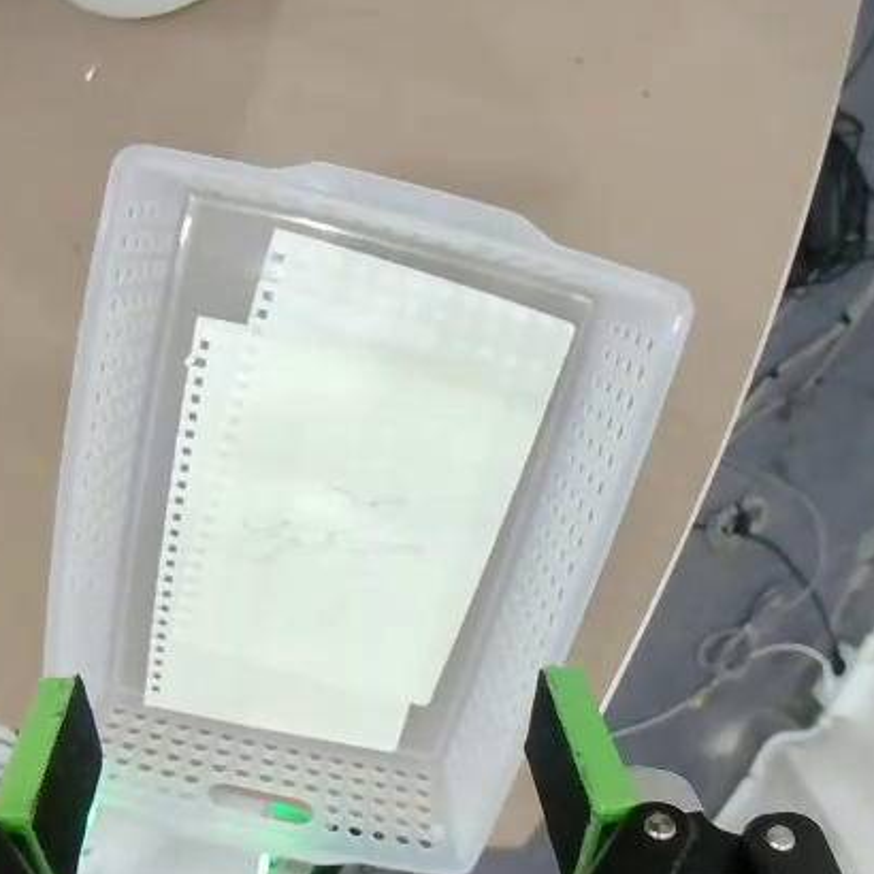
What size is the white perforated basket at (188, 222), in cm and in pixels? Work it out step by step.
True span ≈ 21.2 cm
Edges: (64, 450), (593, 582)
Span in pixels = √((593 - 64)² + (582 - 450)²) = 545 px
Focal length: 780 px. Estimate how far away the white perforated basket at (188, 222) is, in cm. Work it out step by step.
Distance from the camera = focal length · true span / span in pixels = 780 · 21.2 / 545 = 30.3 cm
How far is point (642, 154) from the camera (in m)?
0.312
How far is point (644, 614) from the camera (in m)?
0.388
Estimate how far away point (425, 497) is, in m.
0.363
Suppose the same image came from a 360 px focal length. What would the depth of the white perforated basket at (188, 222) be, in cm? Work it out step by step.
Distance from the camera = focal length · true span / span in pixels = 360 · 21.2 / 545 = 14.0 cm
